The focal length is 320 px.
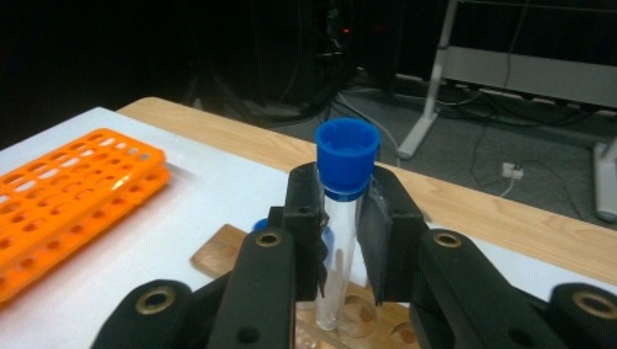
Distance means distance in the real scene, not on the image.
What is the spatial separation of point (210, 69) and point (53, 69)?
63.5 cm

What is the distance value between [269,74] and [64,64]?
83.5 centimetres

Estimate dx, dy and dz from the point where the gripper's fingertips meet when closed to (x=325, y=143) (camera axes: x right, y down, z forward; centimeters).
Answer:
(-0.5, -1.3, -4.3)

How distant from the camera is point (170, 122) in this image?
54.3 centimetres

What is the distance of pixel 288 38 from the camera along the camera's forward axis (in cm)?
144.9

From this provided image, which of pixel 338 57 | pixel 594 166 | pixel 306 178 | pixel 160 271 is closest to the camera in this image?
pixel 306 178

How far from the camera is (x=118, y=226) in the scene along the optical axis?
0.336 meters

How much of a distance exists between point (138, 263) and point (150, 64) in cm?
133.1

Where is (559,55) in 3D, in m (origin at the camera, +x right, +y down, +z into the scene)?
(1.209, -0.567, 1.507)

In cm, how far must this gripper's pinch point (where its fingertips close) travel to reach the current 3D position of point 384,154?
141.3

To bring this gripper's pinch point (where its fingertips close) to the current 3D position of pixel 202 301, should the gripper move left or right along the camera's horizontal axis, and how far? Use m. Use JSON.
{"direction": "left", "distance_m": 0.030}

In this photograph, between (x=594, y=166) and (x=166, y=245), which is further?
(x=594, y=166)

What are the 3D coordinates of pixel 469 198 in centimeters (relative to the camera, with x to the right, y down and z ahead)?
(19.3, 2.9, 37.7)

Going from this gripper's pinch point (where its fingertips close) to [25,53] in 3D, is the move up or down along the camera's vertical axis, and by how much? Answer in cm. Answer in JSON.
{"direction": "up", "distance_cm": 37.1}

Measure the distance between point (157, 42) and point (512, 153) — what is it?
5.485ft

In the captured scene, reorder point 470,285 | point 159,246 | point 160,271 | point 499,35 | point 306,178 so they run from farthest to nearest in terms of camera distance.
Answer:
point 499,35, point 159,246, point 160,271, point 306,178, point 470,285

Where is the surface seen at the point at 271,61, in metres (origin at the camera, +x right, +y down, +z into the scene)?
(-0.177, -0.547, 1.539)

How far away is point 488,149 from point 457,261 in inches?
64.44

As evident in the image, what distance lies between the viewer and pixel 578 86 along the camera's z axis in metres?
1.264

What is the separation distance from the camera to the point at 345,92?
6.523 ft

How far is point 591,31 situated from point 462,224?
1680 millimetres

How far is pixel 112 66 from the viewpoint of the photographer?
121.9 centimetres

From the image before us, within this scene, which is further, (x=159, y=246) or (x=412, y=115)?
(x=412, y=115)

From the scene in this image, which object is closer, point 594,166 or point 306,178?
point 306,178

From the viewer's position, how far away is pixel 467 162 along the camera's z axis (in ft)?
4.609

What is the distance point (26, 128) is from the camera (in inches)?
38.81

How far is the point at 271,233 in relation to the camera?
71mm
